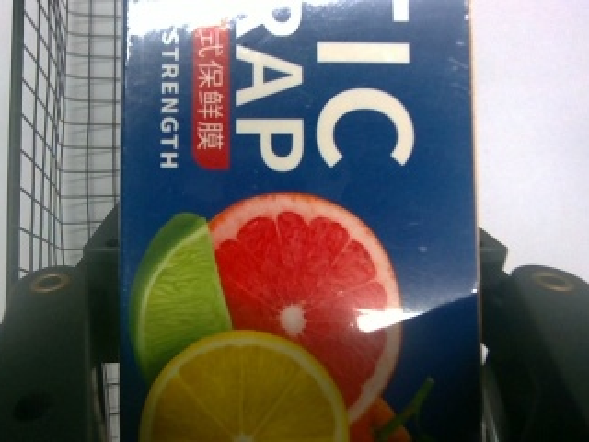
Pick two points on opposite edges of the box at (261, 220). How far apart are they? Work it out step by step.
Actual size ≈ 6.1 cm
Endpoints: (122, 220), (473, 220)
Apparent size = 473 - 122 = 351 px
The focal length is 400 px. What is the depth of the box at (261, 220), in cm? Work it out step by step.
Distance = focal length * actual size / apparent size = 400 * 6.1 / 351 = 7.0 cm
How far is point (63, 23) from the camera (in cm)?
21.8
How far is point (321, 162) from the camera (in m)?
0.07
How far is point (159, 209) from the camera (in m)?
0.07
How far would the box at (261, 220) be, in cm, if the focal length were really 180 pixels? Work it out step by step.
Distance = focal length * actual size / apparent size = 180 * 6.1 / 351 = 3.1 cm
